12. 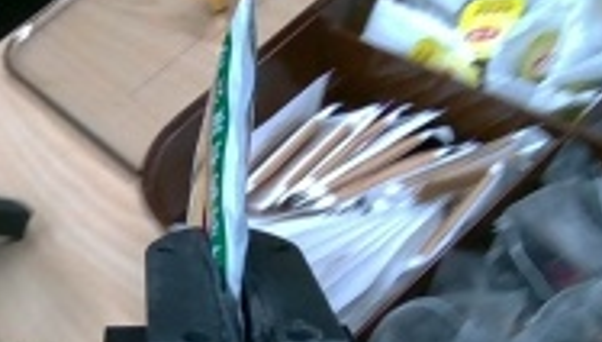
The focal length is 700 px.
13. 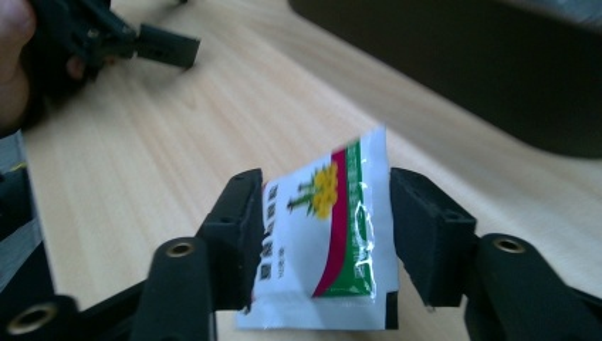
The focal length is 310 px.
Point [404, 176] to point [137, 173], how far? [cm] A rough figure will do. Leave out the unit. 17
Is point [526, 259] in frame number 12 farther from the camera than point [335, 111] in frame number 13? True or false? true
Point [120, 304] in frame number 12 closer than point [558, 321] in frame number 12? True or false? false
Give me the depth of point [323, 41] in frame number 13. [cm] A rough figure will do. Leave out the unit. 21
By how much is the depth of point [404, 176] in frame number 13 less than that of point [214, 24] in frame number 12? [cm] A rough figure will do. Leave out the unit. 36
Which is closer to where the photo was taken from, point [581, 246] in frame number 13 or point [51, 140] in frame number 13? point [581, 246] in frame number 13
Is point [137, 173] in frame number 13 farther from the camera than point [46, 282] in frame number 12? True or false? false
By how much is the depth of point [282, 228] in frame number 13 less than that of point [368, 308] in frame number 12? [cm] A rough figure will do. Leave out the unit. 10
